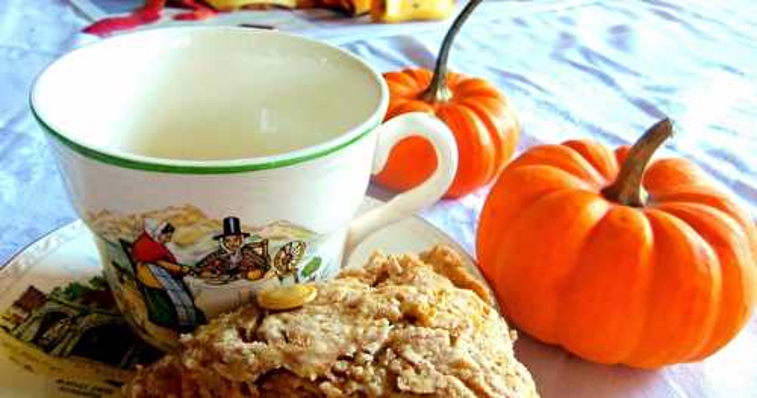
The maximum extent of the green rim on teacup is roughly 8.3 cm.
